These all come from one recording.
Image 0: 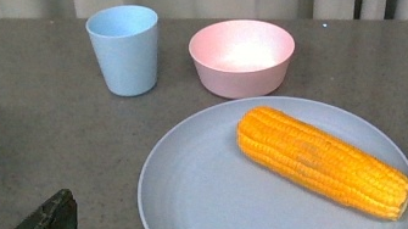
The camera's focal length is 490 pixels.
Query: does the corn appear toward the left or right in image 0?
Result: Right
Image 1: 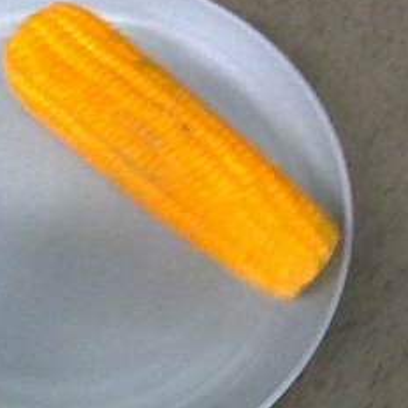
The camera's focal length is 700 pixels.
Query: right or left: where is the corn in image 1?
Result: Left
